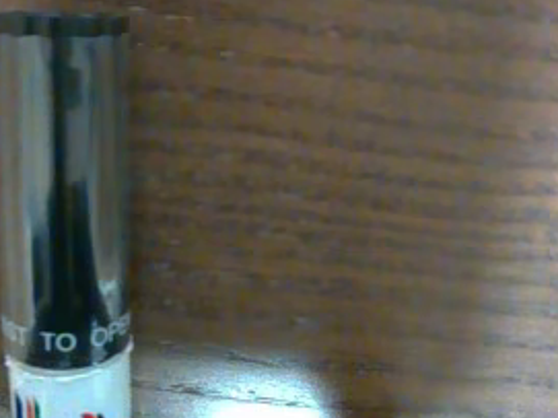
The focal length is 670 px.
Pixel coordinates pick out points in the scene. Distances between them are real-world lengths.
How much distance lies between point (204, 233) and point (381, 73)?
2.9 cm

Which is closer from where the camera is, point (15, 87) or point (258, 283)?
point (15, 87)

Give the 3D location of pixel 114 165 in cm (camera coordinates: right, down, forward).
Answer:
(-1.8, -0.5, 7.2)

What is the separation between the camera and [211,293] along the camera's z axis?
88mm

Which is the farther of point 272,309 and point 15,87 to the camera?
point 272,309

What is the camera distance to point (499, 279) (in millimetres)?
95

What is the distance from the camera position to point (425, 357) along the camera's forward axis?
96mm

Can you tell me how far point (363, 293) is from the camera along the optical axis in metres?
0.092

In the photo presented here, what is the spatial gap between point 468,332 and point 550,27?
4.0 cm

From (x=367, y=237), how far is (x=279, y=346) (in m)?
0.019

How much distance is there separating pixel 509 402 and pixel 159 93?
0.216 feet

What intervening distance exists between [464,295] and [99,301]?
4.9 cm

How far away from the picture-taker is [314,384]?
0.311ft

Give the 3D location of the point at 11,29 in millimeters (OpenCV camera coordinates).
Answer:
(-27, -18, 65)

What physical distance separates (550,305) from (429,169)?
2.7 cm

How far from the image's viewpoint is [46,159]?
68 mm

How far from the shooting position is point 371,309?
0.093 meters

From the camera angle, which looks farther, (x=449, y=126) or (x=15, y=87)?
(x=449, y=126)

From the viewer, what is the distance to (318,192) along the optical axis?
87mm

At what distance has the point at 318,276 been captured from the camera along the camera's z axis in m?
0.090

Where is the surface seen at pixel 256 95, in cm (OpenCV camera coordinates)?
(-0.3, -1.4, 8.2)
